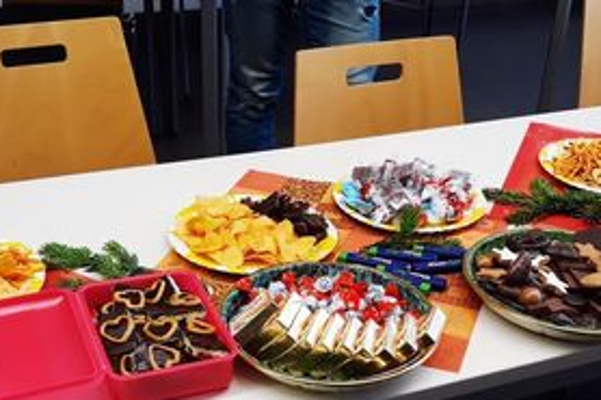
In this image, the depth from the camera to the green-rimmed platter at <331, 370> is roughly 150 centimetres.
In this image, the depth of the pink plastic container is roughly 149 centimetres.
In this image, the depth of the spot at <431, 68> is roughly 236 centimetres.
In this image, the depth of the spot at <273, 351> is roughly 152 centimetres.
